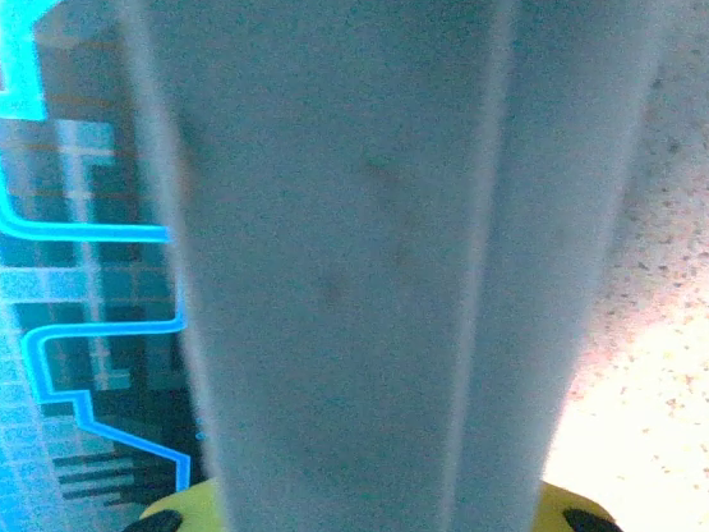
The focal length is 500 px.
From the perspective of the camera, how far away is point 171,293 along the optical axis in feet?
1.529

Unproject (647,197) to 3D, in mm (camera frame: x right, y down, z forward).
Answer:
(112, -26, 189)

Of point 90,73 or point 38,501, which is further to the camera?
point 38,501

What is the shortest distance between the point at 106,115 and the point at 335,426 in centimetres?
35.5

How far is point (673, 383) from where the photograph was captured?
0.179m

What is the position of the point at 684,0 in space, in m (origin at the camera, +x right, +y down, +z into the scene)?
(0.117, -0.094, 0.175)

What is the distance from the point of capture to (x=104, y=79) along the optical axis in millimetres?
327

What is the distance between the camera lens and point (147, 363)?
1.705 ft

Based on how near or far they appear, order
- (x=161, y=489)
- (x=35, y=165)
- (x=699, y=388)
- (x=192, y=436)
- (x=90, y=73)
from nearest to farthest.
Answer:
(x=699, y=388) → (x=90, y=73) → (x=35, y=165) → (x=192, y=436) → (x=161, y=489)

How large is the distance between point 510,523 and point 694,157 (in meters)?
0.166

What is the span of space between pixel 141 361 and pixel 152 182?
0.219 m

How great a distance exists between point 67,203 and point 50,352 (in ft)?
0.575

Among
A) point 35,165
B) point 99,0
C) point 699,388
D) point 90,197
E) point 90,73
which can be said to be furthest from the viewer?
point 90,197

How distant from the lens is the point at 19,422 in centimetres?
52.7

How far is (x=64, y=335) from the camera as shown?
1.521 feet

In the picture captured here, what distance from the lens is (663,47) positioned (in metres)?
0.182

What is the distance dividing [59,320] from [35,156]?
0.167 meters

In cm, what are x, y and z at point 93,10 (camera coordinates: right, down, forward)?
(-15.6, -15.3, 30.0)

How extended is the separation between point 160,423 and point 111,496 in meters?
0.181

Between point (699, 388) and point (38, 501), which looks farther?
point (38, 501)

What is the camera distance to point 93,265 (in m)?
0.422

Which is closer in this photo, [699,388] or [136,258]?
[699,388]

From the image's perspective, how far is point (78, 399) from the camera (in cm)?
52.8
